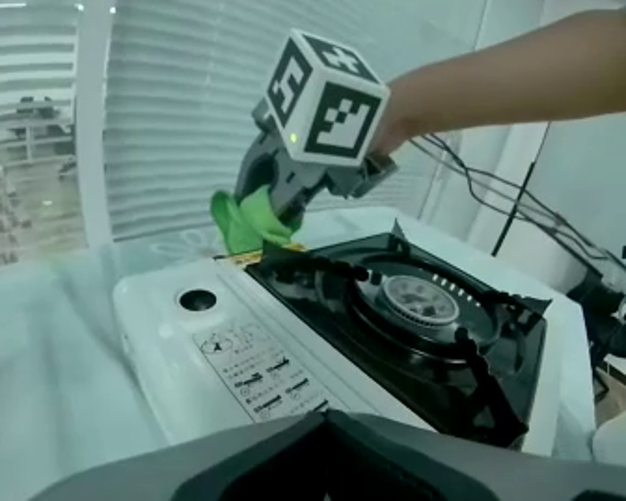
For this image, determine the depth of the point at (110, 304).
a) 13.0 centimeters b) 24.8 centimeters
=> b) 24.8 centimeters
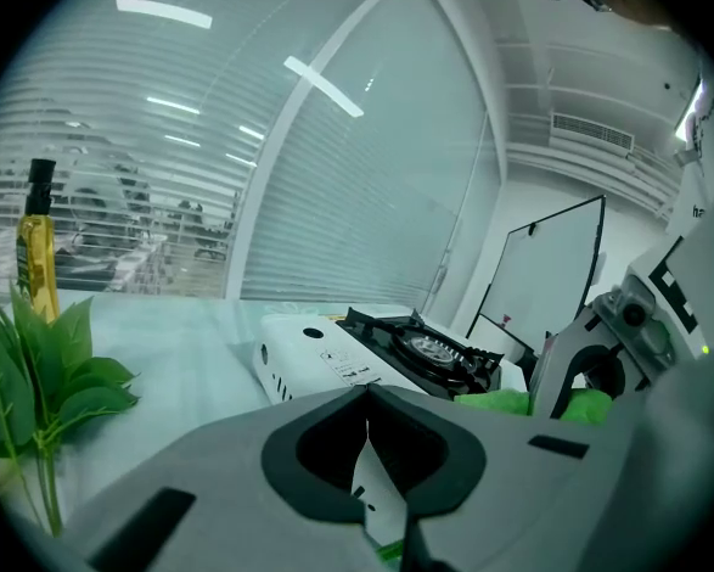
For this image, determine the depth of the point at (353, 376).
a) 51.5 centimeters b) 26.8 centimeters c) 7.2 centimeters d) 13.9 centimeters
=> d) 13.9 centimeters
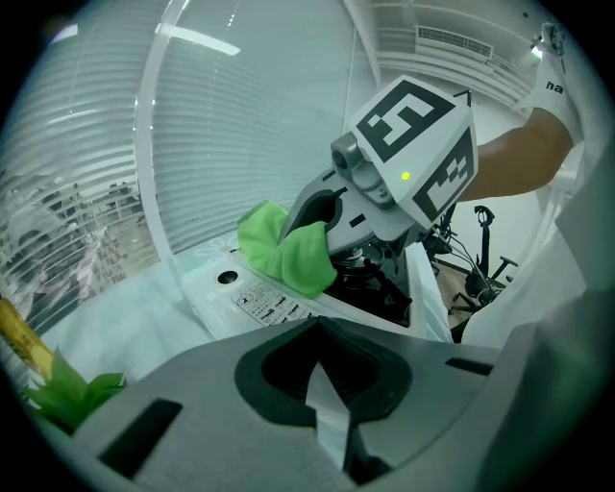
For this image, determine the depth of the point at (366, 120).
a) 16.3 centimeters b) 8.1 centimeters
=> b) 8.1 centimeters
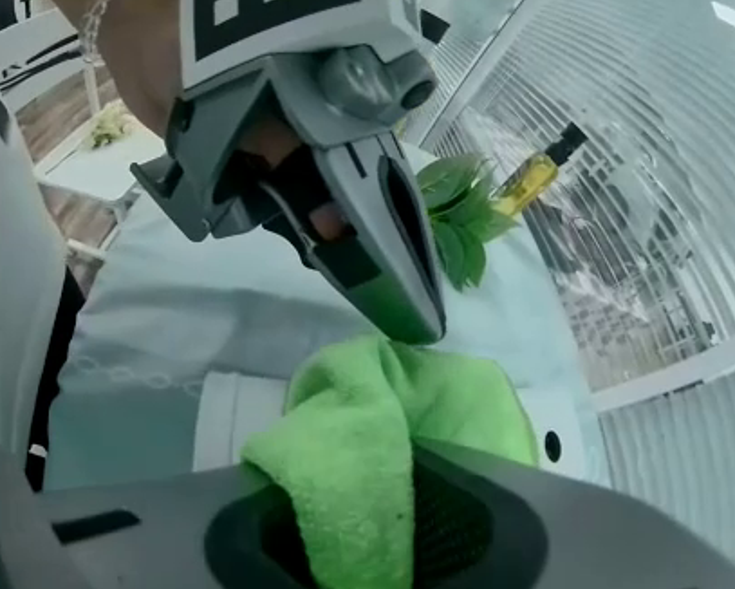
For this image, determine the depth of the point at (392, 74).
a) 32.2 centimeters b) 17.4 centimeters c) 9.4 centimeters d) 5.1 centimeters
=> c) 9.4 centimeters
